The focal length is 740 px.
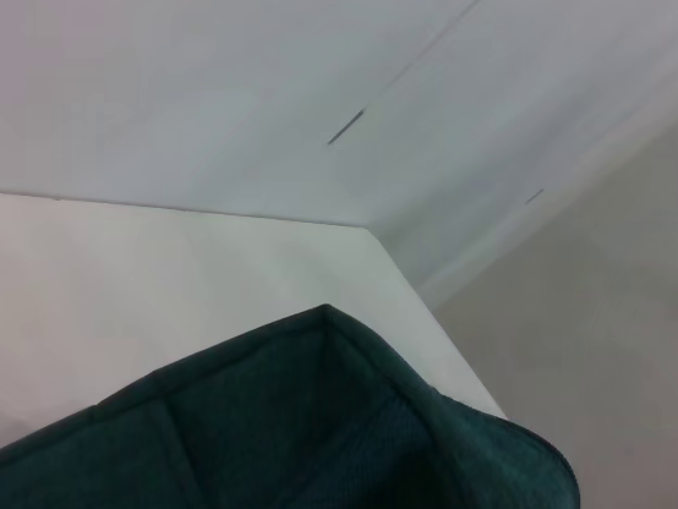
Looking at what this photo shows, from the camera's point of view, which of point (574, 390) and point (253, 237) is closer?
point (253, 237)

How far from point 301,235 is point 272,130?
0.633 ft

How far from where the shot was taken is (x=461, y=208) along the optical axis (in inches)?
41.84

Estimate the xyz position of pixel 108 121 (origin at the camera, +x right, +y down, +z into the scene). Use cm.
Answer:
(-14.1, -8.2, 45.6)

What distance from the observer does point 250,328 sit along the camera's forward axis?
0.578 meters

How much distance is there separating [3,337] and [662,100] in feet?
3.471

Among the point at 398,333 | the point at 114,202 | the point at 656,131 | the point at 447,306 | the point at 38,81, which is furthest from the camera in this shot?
the point at 447,306

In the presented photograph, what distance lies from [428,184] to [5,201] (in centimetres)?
54.4

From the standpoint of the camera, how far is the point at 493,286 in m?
1.506

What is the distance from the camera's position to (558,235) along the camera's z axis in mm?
1445

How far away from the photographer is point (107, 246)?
1.658 ft

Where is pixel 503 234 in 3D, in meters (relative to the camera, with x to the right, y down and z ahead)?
(0.293, -0.036, 1.334)

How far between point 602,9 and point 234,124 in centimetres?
39.9

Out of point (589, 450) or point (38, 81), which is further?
point (589, 450)

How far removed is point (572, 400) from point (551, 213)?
1.207ft

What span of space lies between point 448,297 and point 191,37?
1171 mm

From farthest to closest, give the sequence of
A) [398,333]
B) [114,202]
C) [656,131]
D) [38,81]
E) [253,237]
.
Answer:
[656,131]
[398,333]
[253,237]
[114,202]
[38,81]

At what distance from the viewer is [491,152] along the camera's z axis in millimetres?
918

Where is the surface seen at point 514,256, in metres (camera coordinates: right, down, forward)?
(0.348, 0.004, 1.484)

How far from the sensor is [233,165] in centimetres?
59.5

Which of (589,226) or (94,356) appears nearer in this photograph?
(94,356)

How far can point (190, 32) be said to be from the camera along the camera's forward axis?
1.405 ft

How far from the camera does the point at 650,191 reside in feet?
4.504
